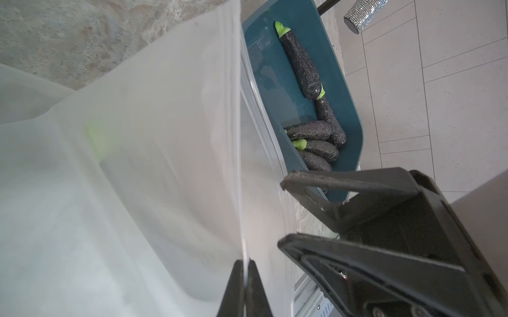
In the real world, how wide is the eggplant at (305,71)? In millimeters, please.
Something like 37 mm.

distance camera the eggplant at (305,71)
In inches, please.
14.1 in.

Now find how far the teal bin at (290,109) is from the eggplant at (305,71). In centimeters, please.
I get 7.5 cm.

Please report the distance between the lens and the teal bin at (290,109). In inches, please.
Around 14.6 in.

